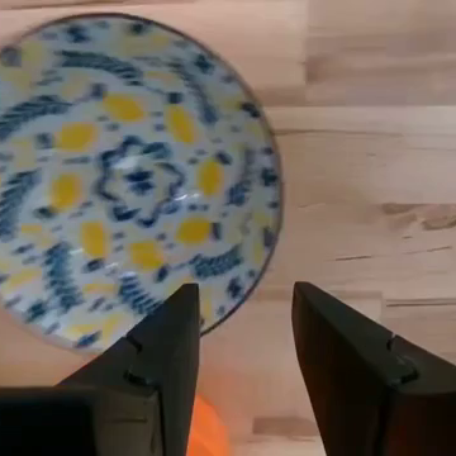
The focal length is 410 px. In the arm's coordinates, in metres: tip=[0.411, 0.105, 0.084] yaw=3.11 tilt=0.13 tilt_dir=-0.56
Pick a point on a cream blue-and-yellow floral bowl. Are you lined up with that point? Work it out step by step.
Cream blue-and-yellow floral bowl: pixel (115, 190)
Where the gripper would land: (256, 252)
Offset right in the picture ≈ -0.063 m
Offset up in the picture ≈ 0.012 m
Picture right, in the arm's axes = (cos(yaw), sin(yaw)) = (cos(3.11), sin(3.11)) = (-1.000, 0.032)
Picture up, in the arm's axes = (-sin(yaw), cos(yaw)) = (-0.032, -1.000)
Move = offset right × picture right + offset up × picture up = -0.063 × (-1.000, 0.032) + 0.012 × (-0.032, -1.000) = (0.063, -0.014) m
Goal = tip + move = (0.411, 0.105) + (0.063, -0.014) = (0.474, 0.091) m
Length of the move = √(0.063² + (-0.014)²) = 0.065 m
Lined up (within 0.02 m)? 0.065 ≥ 0.02, so no
